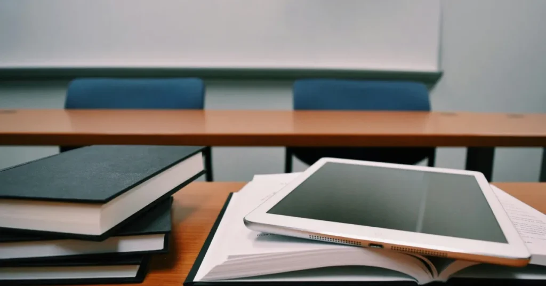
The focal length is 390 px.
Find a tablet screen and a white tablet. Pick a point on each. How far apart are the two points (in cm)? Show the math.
Tablet screen: pixel (393, 201), depth ≈ 30.6 cm
White tablet: pixel (395, 211), depth ≈ 28.6 cm
Difference in the image plane ≈ 0.6 cm
Depth difference = 30.6 - 28.6 = 2.0 cm
Straight-line distance = sqrt(difference in the image plane^2 + depth difference^2) = sqrt(0.6^2 + 2.0^2) = 2.1 cm
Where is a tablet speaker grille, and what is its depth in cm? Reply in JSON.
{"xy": [419, 251], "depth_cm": 23.8}
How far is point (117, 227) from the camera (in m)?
0.264
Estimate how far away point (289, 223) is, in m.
0.263
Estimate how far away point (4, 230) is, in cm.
26.7
